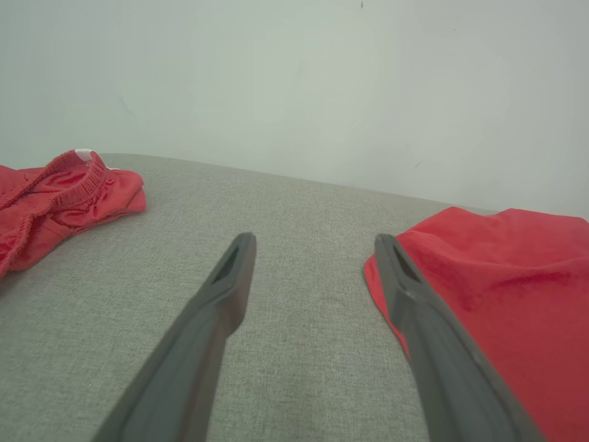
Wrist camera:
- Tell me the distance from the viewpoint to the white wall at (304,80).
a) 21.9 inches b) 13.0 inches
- a
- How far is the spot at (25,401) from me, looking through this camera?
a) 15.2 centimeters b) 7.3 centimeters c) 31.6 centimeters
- a
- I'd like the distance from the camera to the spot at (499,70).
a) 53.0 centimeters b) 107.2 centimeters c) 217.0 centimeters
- a
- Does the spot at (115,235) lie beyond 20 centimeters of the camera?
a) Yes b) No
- a
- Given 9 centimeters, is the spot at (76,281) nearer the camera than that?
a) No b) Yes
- a
